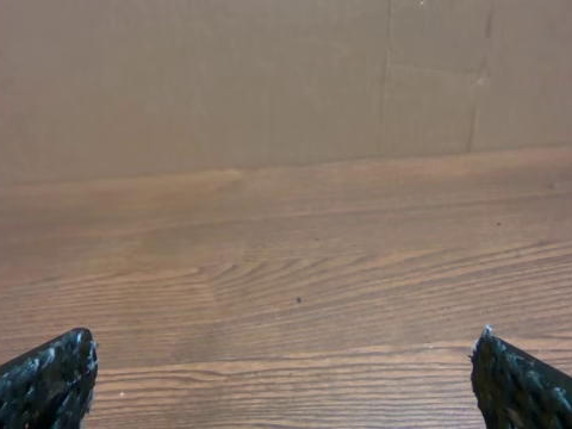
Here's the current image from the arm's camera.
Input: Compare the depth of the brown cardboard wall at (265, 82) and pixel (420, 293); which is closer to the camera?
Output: Pixel (420, 293) is the nearer one.
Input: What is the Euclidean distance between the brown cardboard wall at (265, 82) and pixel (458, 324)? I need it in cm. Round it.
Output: They're about 41 cm apart.
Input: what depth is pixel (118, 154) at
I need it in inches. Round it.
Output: That's 24 in.
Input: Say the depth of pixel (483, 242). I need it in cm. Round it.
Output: That's 40 cm.
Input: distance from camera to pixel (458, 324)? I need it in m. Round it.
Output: 0.31 m from the camera.
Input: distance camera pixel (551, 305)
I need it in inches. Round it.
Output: Close to 13 in.
